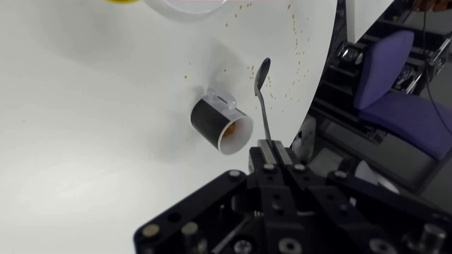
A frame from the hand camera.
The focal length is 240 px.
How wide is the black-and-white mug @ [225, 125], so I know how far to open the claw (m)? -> 0.08 metres or so.
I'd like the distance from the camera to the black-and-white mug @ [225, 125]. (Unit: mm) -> Close to 422 millimetres.
